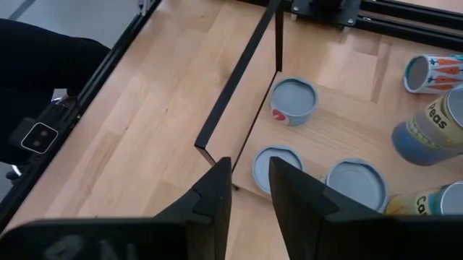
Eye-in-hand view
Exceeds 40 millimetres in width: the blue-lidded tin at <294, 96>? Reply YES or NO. YES.
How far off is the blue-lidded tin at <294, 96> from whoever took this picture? 331 millimetres.
